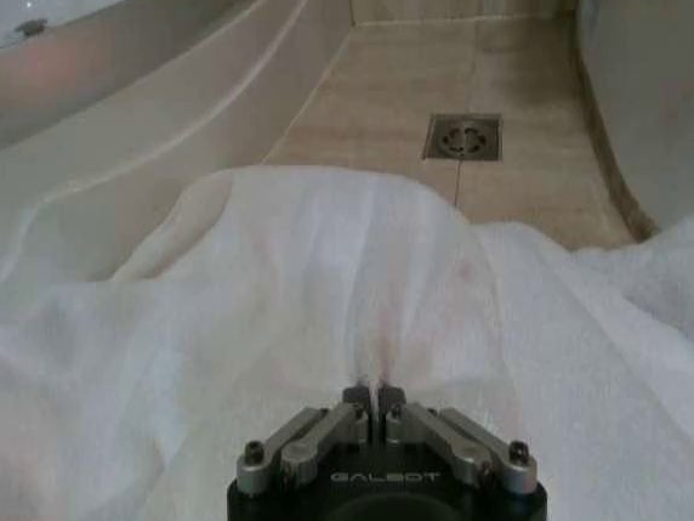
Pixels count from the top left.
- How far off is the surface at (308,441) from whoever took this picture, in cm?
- The surface at (308,441) sits about 14.4 cm away.
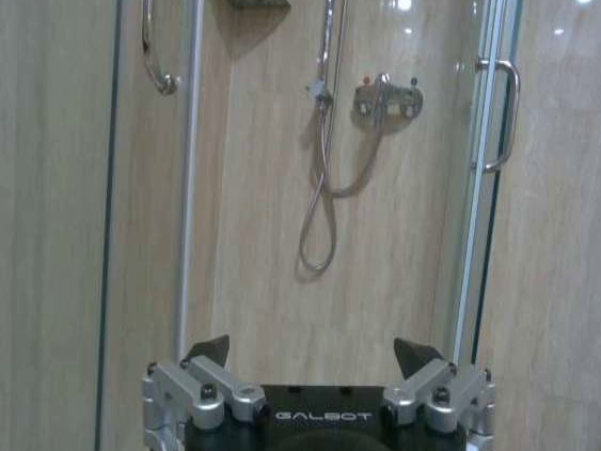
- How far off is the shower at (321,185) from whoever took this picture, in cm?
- The shower at (321,185) sits about 115.8 cm away.
